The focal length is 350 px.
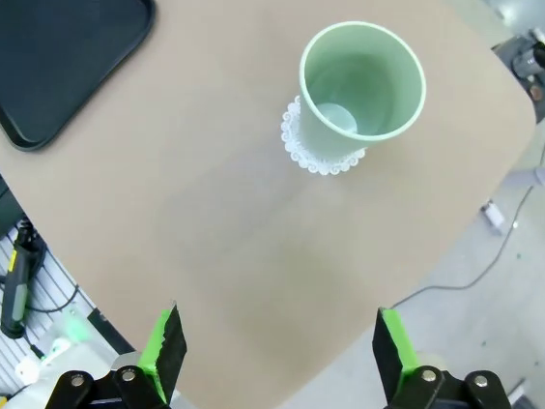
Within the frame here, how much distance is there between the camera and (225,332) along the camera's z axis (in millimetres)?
371

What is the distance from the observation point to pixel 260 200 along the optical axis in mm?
374

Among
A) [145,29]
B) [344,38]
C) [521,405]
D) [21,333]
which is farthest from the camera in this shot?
[521,405]

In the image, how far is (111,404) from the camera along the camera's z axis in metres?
0.09

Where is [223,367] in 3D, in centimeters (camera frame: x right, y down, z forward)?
(-5.6, 18.7, 37.0)

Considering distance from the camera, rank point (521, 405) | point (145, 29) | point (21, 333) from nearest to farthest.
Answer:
1. point (145, 29)
2. point (21, 333)
3. point (521, 405)

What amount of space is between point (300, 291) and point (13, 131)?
42.7 centimetres

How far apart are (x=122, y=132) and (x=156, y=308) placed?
0.21 metres

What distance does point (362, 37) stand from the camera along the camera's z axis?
0.767ft

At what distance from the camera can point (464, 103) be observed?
374 millimetres

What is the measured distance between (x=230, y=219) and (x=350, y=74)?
192 mm

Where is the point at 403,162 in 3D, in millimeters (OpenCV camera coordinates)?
(146, -47, 373)

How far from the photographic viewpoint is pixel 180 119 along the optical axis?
37.8 cm

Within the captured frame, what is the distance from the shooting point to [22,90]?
38.1 cm

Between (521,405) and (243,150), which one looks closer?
(243,150)

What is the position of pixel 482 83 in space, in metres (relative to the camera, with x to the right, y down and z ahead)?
(0.267, -0.157, 0.374)

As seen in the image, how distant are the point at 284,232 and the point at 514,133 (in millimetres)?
324

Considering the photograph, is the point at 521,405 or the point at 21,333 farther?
the point at 521,405

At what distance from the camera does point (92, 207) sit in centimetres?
37.6

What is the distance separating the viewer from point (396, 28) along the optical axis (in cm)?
37.7

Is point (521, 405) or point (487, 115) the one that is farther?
point (521, 405)

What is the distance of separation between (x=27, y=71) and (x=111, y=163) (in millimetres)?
211

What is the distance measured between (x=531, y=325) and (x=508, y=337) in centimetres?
14.2
